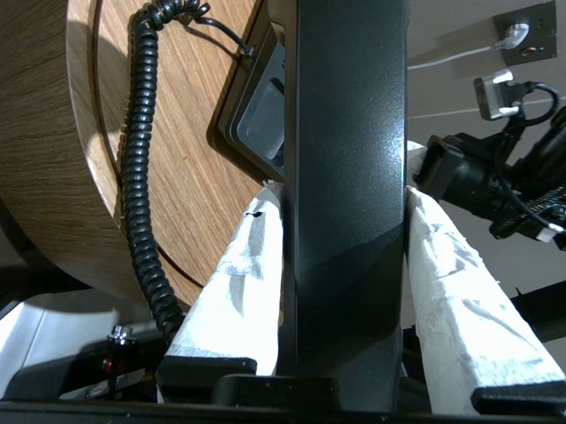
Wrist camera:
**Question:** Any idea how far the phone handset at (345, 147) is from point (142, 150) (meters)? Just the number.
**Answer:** 0.174

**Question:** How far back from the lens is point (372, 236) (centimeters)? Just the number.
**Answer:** 12.3

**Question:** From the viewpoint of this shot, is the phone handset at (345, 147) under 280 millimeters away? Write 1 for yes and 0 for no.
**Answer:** 1

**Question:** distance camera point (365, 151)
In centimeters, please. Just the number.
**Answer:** 12.4

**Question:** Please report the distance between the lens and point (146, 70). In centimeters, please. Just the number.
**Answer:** 26.0

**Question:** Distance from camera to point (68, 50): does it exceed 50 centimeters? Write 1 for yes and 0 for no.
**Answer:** 0

